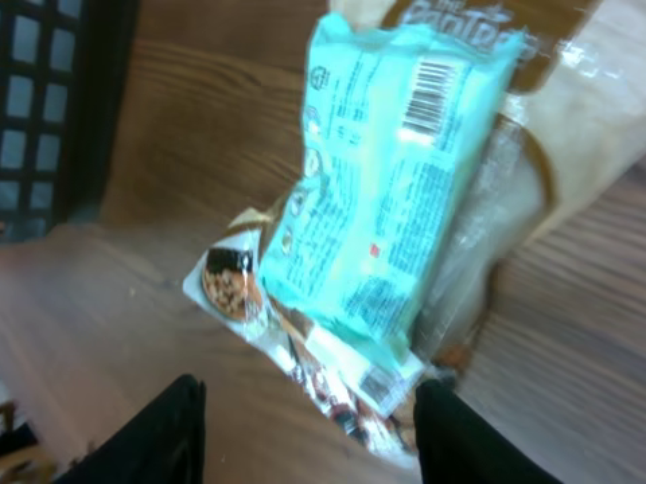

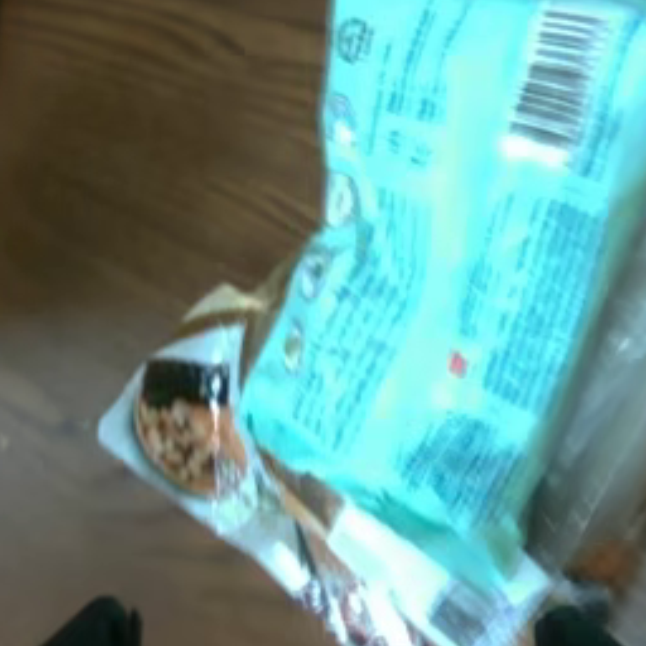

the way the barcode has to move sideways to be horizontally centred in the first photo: left.
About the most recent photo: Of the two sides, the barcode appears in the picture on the right.
